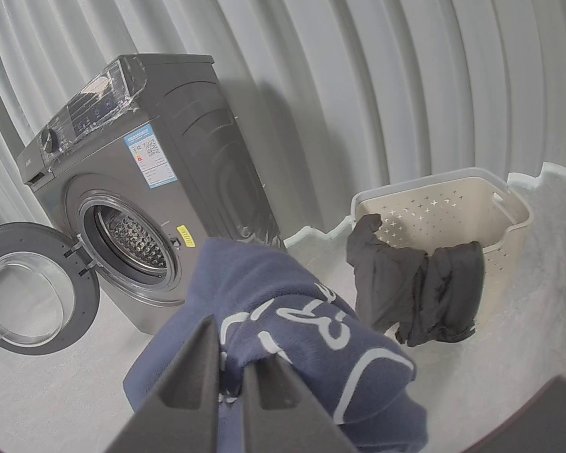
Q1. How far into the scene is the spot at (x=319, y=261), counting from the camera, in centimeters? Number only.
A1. 102.9

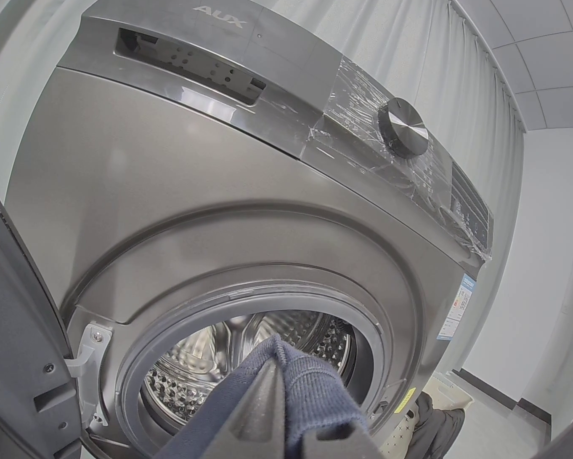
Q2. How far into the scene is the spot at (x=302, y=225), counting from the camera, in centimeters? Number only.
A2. 18.5

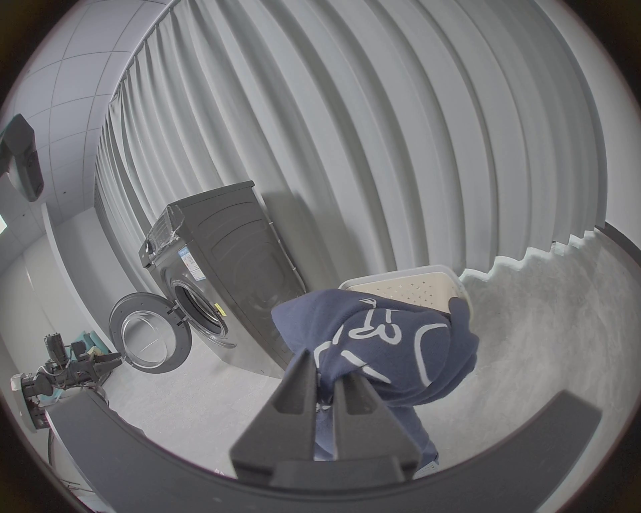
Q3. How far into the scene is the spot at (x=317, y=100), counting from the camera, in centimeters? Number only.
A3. 58.8

